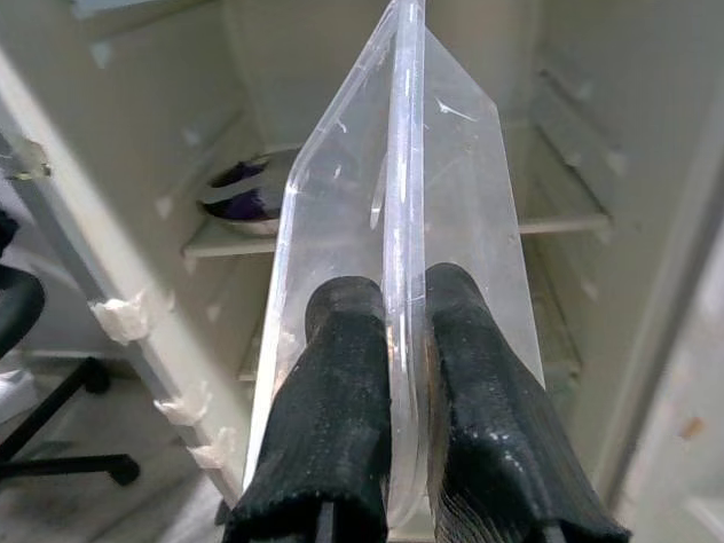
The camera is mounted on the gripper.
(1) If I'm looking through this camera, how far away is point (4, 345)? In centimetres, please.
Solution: 77.7 cm
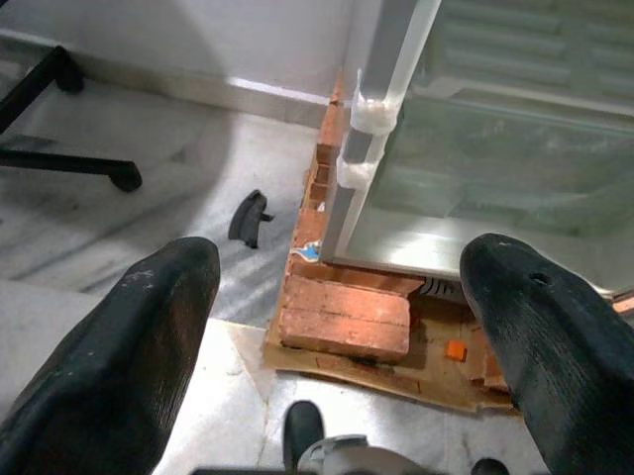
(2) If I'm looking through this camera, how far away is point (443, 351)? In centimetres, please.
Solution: 73.7 cm
